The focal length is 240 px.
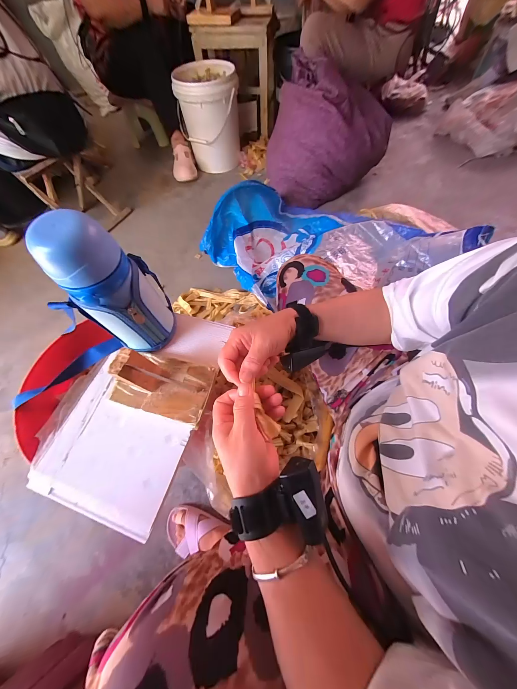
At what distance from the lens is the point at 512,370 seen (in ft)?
0.63

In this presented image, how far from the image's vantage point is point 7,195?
105.9cm

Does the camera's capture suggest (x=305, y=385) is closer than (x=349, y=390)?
No

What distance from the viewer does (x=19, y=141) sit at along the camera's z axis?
0.75 m

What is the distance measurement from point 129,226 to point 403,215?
1.13m

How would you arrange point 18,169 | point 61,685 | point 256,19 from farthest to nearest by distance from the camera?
point 256,19 → point 18,169 → point 61,685

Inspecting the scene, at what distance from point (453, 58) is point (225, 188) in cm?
196.8

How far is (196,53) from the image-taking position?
3.475 feet

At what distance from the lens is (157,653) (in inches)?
7.58

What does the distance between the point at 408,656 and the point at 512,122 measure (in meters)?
1.94

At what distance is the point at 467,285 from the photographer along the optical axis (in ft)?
0.80

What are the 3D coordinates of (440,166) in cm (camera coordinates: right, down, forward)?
(93.9, -91.8, 121.1)

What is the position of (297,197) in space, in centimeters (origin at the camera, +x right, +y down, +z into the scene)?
(17.8, -67.2, 107.5)

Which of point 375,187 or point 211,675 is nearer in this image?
point 211,675

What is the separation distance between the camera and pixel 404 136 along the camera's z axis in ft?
4.48

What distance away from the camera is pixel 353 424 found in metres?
0.34

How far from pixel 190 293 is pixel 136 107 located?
1218 millimetres

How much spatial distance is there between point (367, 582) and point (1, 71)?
4.666ft

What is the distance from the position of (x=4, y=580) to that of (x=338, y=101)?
5.690 feet

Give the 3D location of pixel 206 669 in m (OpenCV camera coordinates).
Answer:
(-0.042, 0.264, 0.191)

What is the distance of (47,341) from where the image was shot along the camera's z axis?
0.83 meters

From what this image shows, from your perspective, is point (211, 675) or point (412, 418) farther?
point (412, 418)

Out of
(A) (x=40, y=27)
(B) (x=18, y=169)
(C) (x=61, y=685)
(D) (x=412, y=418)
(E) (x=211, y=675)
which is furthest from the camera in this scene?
(A) (x=40, y=27)
